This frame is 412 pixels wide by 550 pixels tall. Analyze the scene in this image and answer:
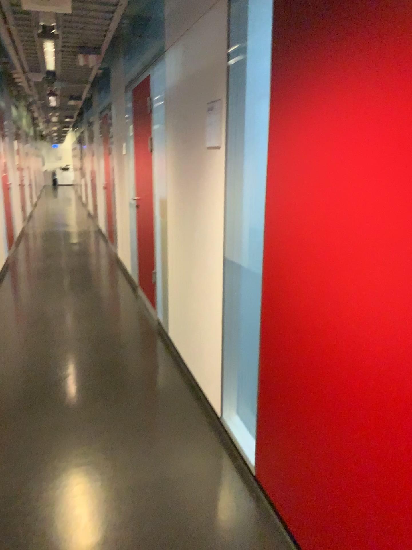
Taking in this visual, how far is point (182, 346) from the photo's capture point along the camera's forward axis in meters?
3.02

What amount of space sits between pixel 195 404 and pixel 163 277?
1.09m

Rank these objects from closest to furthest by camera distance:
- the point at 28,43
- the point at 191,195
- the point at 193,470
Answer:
1. the point at 193,470
2. the point at 191,195
3. the point at 28,43

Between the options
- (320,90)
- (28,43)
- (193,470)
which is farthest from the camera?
(28,43)

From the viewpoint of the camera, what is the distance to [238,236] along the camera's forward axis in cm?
222

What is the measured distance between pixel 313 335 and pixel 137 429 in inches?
56.5

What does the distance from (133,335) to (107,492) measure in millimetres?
1926

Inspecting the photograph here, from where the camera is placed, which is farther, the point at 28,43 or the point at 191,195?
the point at 28,43

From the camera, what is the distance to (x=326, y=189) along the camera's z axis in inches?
52.2

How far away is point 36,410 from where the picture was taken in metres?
2.68

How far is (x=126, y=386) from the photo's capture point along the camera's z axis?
9.79 ft

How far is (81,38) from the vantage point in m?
3.40

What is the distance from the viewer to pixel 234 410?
2.43 metres

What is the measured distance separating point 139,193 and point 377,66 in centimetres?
323

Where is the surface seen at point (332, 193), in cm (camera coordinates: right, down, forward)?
(36, -21, 129)

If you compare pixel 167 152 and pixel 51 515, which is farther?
pixel 167 152

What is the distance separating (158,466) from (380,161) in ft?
5.74

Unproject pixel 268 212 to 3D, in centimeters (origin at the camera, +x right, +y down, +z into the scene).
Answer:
(24, -21, 171)

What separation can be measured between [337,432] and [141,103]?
3247mm

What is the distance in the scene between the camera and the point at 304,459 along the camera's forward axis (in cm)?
154

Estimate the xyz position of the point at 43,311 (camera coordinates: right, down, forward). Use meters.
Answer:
(-1.57, 0.41, 4.43)

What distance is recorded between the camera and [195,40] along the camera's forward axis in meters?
2.40

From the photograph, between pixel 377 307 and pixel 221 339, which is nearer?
pixel 377 307
